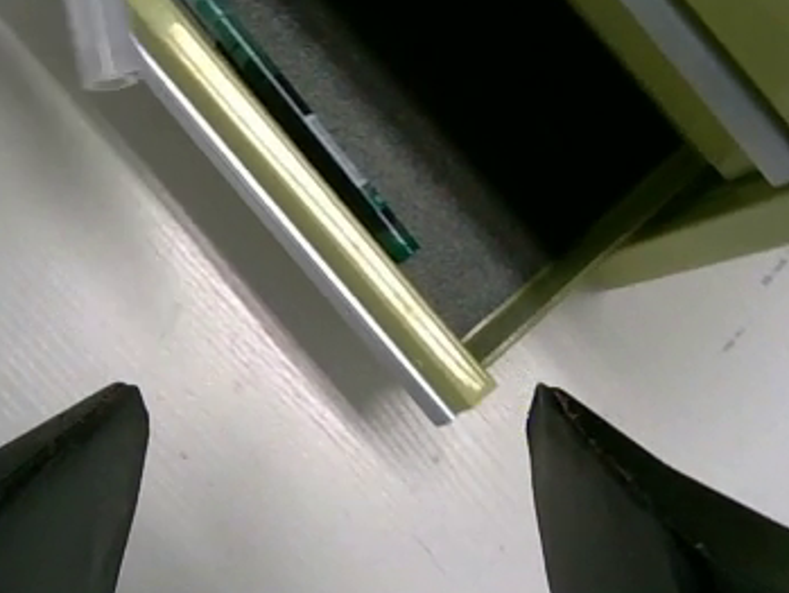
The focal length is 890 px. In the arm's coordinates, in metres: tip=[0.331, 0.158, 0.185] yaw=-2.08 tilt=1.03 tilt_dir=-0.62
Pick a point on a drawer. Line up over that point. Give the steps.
Drawer: pixel (512, 139)
Going straight down, the gripper lands at: (270, 418)
Gap right in the picture ≈ 0.083 m
Gap up in the picture ≈ 0.100 m
Picture right, in the arm's axes = (cos(yaw), sin(yaw)) = (cos(-2.08), sin(-2.08)) = (-0.487, -0.873)
Picture up, in the arm's axes = (-sin(yaw), cos(yaw)) = (0.873, -0.487)
Move = gap right · picture right + gap up · picture up = 0.083 · (-0.487, -0.873) + 0.100 · (0.873, -0.487) = (0.047, -0.121) m
Goal = tip + move = (0.331, 0.158) + (0.047, -0.121) = (0.378, 0.037) m
Distance to move = √(0.047² + (-0.121)²) = 0.130 m
Lined up to begin with (within 0.02 m)? 0.130 ≥ 0.02, so no
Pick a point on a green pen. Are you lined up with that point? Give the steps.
Green pen: pixel (204, 3)
Going straight down, the gripper lands at: (270, 418)
Gap right in the picture ≈ -0.028 m
Gap up in the picture ≈ 0.138 m
Picture right, in the arm's axes = (cos(yaw), sin(yaw)) = (cos(-2.08), sin(-2.08)) = (-0.487, -0.873)
Picture up, in the arm's axes = (-sin(yaw), cos(yaw)) = (0.873, -0.487)
Move = gap right · picture right + gap up · picture up = -0.028 · (-0.487, -0.873) + 0.138 · (0.873, -0.487) = (0.134, -0.043) m
Goal = tip + move = (0.331, 0.158) + (0.134, -0.043) = (0.465, 0.115) m
Distance to move = √(0.134² + (-0.043)²) = 0.141 m
Lined up (within 0.02 m)? 0.141 ≥ 0.02, so no
